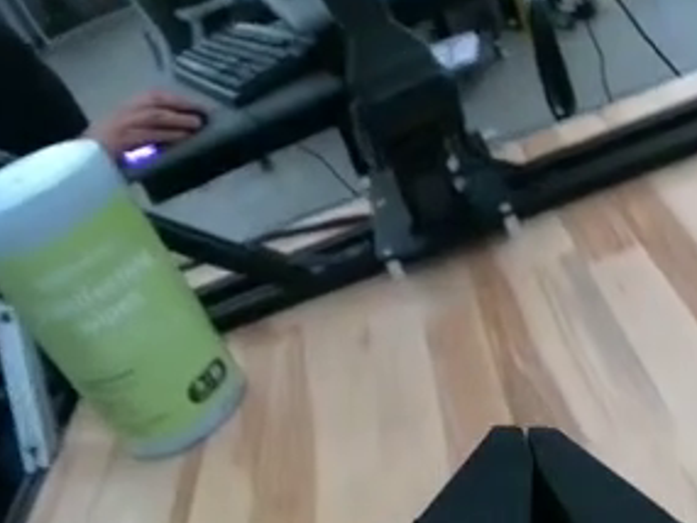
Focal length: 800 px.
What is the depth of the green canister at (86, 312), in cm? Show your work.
True size ≈ 10.3 cm
Opposite edges: (40, 343), (170, 257)
Size in the image = √((170 − 40)² + (343 − 257)²) = 156 px
Depth = focal length × true size ÷ size in the image = 800 × 10.3 ÷ 156 = 52.8 cm
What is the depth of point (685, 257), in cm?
57.1
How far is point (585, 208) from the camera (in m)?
0.68
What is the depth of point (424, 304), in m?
0.64
